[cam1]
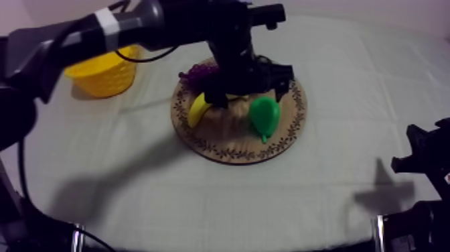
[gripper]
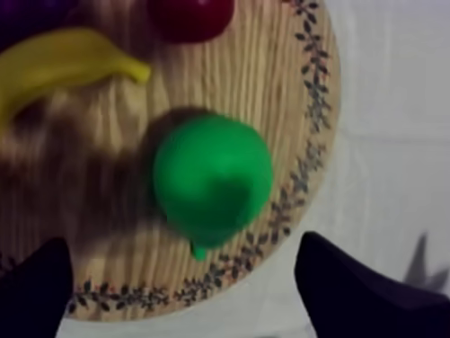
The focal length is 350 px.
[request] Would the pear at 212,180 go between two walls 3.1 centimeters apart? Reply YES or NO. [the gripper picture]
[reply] NO
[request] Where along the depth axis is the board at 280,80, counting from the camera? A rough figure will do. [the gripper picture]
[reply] About 23 centimeters
